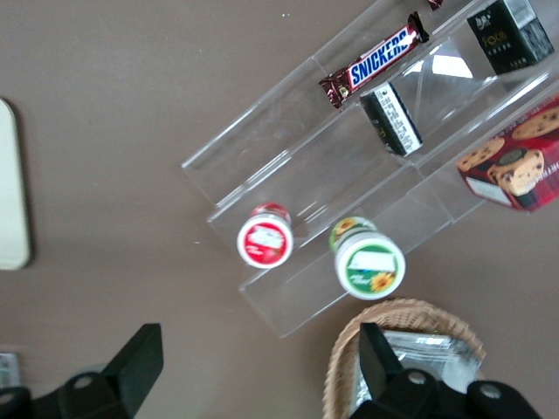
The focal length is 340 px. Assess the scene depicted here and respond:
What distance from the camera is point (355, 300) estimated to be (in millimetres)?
533

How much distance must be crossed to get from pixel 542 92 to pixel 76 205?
2.005ft

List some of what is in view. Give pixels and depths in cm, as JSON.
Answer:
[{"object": "green gum", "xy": [368, 261], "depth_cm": 27.7}]

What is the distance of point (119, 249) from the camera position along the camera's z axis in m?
0.525

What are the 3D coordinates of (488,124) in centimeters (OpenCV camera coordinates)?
(20.2, -8.5, 32.9)

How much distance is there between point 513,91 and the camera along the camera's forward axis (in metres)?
0.335

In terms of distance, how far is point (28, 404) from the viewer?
0.306ft

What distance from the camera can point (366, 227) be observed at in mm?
312

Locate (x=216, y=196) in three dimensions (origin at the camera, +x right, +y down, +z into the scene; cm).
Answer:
(-10.1, -2.0, 50.3)

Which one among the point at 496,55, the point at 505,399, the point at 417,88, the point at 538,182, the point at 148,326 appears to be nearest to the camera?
the point at 505,399

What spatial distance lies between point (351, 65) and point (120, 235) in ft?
1.363

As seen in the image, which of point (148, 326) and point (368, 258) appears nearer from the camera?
point (148, 326)

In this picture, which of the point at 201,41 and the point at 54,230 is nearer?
the point at 201,41

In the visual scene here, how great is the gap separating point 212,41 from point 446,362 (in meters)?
0.560

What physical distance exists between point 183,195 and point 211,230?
0.066 metres

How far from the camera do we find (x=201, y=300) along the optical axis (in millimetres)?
541

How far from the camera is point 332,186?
47.8cm

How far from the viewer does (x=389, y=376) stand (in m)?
0.101
